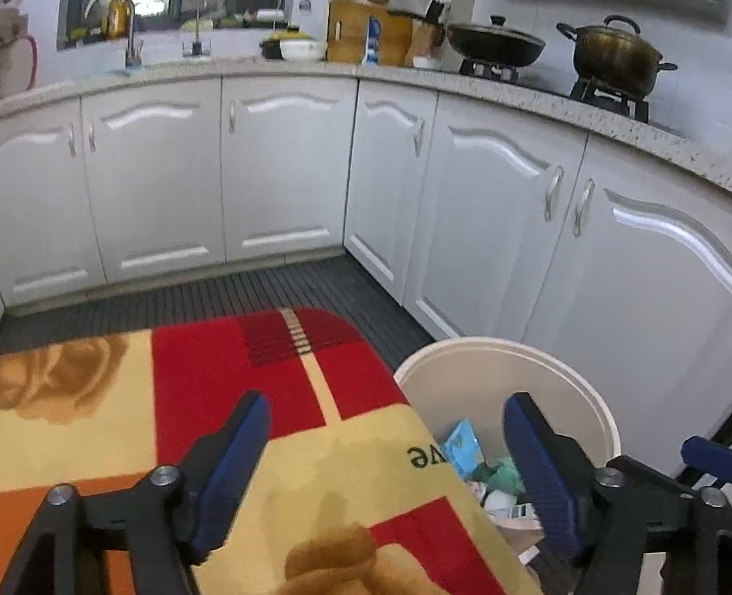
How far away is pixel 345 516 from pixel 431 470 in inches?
2.65

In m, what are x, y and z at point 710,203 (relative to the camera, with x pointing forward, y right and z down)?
(0.382, 0.485, -0.137)

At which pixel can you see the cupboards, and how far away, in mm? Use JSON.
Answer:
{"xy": [281, 167], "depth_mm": 1267}

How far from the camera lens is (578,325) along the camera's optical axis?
0.65 m

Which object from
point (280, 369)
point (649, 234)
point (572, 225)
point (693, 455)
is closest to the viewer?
point (693, 455)

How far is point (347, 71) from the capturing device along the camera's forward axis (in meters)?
1.15

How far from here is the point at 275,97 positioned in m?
1.12

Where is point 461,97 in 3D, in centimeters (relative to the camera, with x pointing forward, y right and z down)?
(80.7, 21.7, -46.7)

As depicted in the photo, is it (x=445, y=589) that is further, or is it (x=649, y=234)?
(x=649, y=234)

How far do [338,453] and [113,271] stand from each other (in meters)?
1.27

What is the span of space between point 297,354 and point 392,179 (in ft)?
3.04

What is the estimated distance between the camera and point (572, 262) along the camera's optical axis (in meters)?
0.64

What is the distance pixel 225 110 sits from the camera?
1.07m

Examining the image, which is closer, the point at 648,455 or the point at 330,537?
the point at 330,537

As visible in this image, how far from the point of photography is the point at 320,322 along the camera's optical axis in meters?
0.37

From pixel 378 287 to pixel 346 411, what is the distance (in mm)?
1120

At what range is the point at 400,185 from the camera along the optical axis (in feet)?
3.66

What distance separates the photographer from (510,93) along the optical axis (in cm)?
65.2
